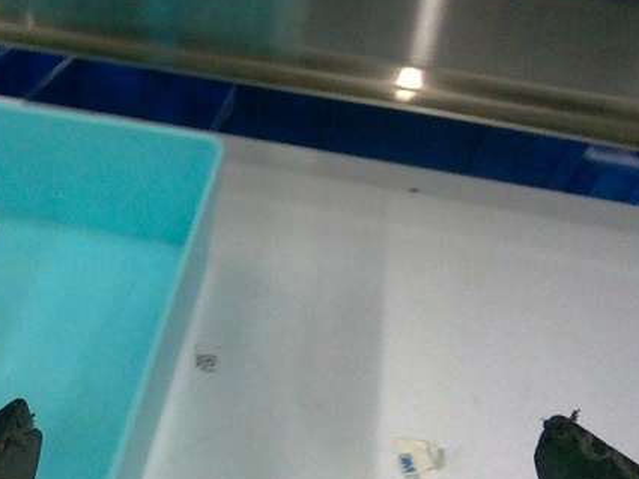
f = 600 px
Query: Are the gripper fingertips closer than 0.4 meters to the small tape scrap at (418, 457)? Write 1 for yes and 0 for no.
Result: 1
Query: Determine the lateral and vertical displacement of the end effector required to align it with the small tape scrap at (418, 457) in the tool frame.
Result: 0.097 meters right, 0.193 meters down
